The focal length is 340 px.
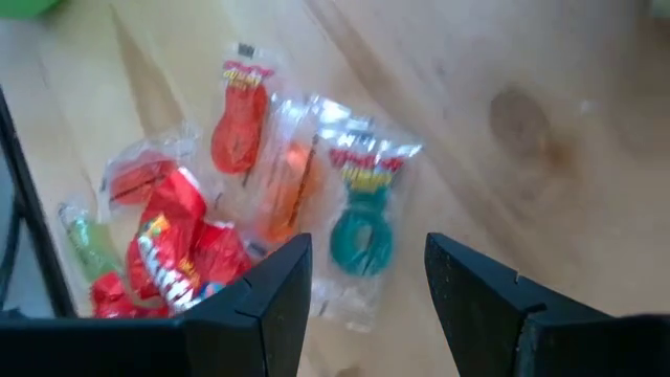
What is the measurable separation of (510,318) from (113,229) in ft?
0.682

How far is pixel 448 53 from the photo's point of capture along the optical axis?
12.4 cm

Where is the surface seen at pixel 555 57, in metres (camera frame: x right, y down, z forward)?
(0.070, -0.043, 0.110)

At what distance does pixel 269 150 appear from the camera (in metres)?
0.153

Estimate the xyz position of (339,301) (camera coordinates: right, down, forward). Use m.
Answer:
(-0.001, 0.045, 0.136)

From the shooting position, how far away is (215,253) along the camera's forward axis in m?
0.142

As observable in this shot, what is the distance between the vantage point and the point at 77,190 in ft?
0.685

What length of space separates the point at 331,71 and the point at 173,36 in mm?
101

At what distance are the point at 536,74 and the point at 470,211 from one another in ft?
0.165

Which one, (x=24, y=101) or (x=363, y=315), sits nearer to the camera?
(x=363, y=315)

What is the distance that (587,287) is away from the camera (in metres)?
0.104

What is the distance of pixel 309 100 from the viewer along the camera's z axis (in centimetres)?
14.6

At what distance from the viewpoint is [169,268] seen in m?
0.142

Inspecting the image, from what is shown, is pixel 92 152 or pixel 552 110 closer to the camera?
pixel 552 110

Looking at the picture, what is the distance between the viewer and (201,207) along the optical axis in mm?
156

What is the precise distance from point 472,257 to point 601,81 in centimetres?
7.2

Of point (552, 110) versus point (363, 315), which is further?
point (363, 315)
